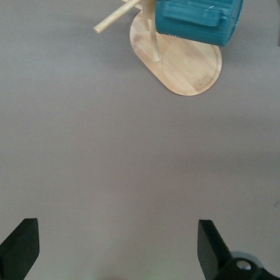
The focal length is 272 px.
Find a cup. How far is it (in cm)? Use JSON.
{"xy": [199, 8], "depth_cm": 32.5}
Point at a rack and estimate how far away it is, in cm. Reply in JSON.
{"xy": [184, 68], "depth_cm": 58.1}
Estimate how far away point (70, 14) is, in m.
0.583
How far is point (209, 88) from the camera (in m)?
0.596
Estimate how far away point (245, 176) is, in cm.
63.0
